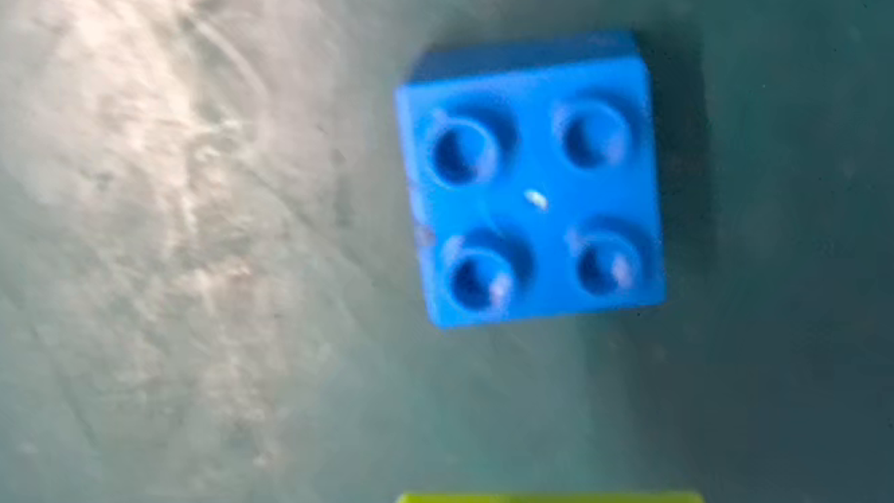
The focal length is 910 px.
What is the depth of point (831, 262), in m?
0.141
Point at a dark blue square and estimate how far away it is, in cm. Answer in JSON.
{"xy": [527, 133], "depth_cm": 11.4}
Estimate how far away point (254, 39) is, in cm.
13.2
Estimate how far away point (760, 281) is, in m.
0.142
